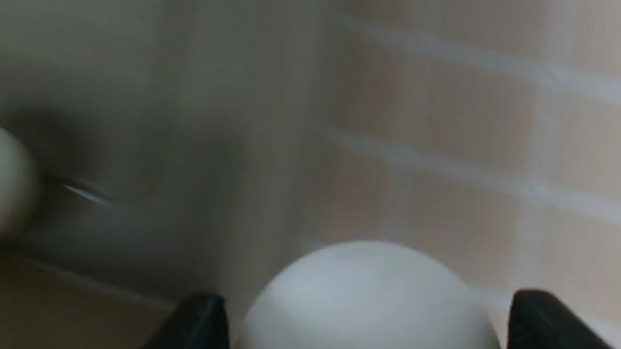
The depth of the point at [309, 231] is 299 millimetres.
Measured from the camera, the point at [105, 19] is 303 millimetres away.
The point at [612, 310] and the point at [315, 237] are 109 millimetres apart.
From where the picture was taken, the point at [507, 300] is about 294 millimetres away.
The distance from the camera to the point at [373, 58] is 297 millimetres.
